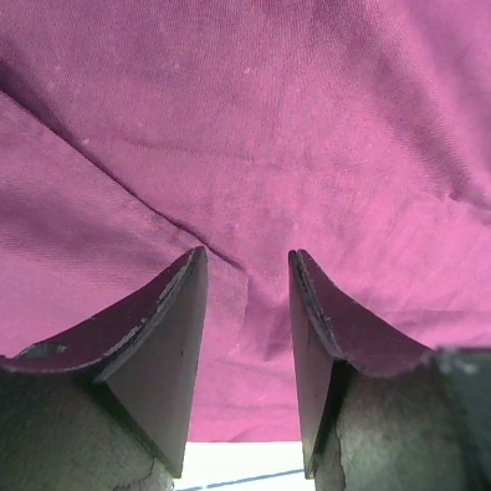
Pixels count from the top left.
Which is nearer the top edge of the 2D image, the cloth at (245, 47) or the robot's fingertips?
The cloth at (245, 47)

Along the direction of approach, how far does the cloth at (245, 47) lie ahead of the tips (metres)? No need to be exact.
About 0.07 m

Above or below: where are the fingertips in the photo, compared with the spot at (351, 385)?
Above

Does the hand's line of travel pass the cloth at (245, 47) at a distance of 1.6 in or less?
Yes

